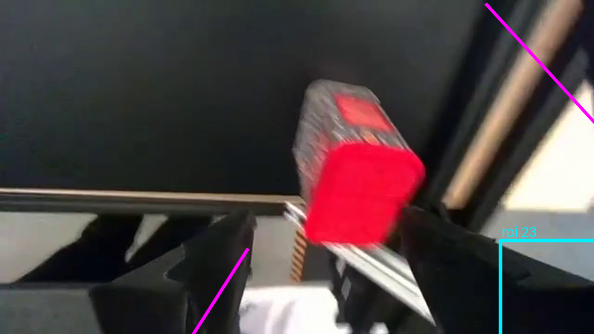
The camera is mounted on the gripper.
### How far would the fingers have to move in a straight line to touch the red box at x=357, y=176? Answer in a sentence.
Distance from the claw tips to the red box at x=357, y=176 is estimated at 34 millimeters.

